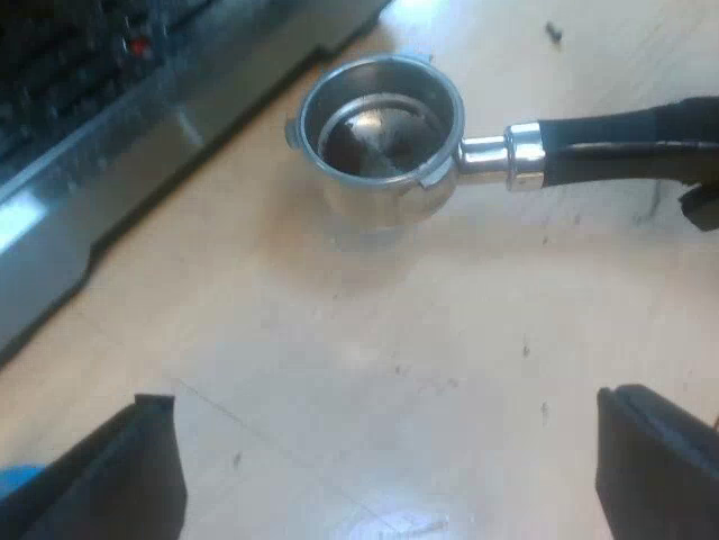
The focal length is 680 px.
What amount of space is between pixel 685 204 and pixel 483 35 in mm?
172

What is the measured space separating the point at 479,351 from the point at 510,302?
30mm

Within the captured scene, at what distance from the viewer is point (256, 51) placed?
309mm

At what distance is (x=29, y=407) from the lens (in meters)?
0.261

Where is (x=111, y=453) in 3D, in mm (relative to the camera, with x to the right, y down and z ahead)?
(-35, 23, 95)

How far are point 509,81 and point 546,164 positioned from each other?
0.143 metres

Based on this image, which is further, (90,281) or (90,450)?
(90,281)

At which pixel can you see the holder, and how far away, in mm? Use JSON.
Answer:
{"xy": [382, 135], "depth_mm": 273}

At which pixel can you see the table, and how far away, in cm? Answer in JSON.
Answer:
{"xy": [370, 371], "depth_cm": 28.4}

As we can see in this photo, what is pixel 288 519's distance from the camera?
0.826 ft

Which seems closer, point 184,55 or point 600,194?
point 184,55

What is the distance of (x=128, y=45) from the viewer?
287 mm

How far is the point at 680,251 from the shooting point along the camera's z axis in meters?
0.335

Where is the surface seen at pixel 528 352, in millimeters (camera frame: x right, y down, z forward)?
(70, 29, 297)

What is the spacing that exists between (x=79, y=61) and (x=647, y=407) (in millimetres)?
259

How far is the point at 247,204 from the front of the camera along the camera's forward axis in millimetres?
319

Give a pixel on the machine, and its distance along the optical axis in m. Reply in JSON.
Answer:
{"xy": [101, 146], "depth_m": 0.261}

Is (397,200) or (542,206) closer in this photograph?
(397,200)

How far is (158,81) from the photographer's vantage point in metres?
0.281

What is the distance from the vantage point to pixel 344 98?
0.269 m
